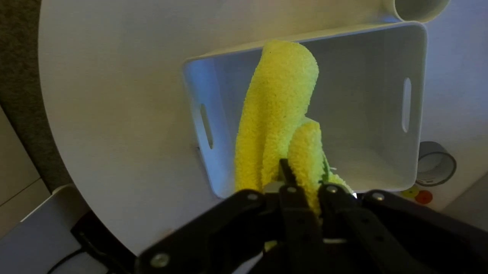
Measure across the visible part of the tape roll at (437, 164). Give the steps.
Actual size ≈ 9.9 cm
Edges: (435, 186), (439, 144)
Size in pixels = √((439 − 435)² + (186 − 144)²) = 42 px
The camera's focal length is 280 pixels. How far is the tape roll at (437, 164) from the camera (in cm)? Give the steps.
Depth = focal length × actual size / size in pixels = 280 × 9.9 / 42 = 66.0 cm
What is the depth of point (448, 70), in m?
0.554
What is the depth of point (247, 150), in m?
0.173
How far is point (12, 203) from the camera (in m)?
1.673
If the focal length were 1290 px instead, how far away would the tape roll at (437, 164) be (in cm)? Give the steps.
Depth = focal length × actual size / size in pixels = 1290 × 9.9 / 42 = 304.1 cm
